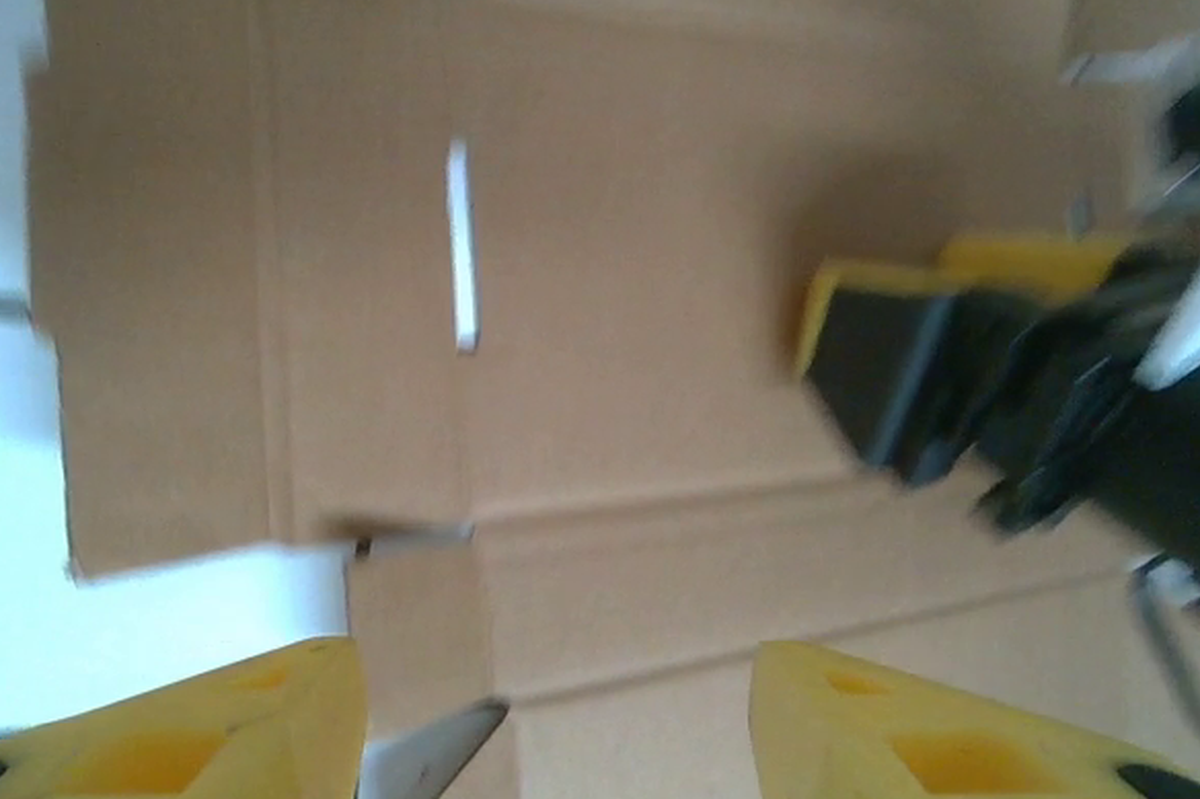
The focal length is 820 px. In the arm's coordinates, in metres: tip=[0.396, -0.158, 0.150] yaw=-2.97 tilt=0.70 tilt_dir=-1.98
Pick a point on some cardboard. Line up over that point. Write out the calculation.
Cardboard: at (652, 194)
Going straight down, the gripper lands at: (338, 559)
Gap right in the image ~ 0.096 m
Gap up in the image ~ 0.112 m
Image right, in the arm's axes = (cos(yaw), sin(yaw)) = (cos(-2.97), sin(-2.97)) = (-0.985, -0.171)
Image up, in the arm's axes = (-sin(yaw), cos(yaw)) = (0.171, -0.985)
Move = gap right * image right + gap up * image up = 0.096 * (-0.985, -0.171) + 0.112 * (0.171, -0.985) = (-0.075, -0.127) m
Goal = tip + move = (0.396, -0.158) + (-0.075, -0.127) = (0.321, -0.285) m
Length of the move = sqrt((-0.075)**2 + (-0.127)**2) = 0.147 m
Already lined up (within 0.02 m)? 0.147 >= 0.02, so no
